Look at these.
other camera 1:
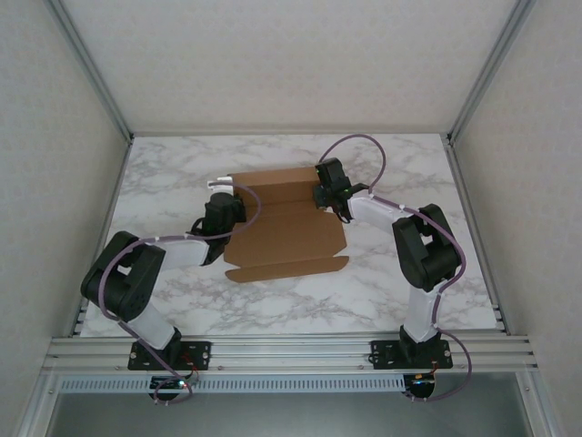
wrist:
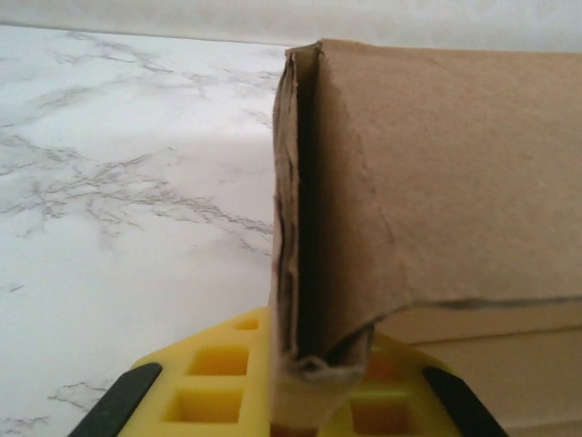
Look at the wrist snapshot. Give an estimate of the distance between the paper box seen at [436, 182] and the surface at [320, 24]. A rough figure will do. 382mm
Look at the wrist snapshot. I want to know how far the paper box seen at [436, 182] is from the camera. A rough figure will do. 58mm
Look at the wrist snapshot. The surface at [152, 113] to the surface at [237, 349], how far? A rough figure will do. 266mm
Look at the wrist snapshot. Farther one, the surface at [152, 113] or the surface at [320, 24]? The surface at [320, 24]
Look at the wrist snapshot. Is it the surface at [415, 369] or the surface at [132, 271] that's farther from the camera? The surface at [132, 271]
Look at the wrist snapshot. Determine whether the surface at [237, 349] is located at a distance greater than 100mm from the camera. No
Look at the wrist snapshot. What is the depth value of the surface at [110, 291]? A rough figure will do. 199mm
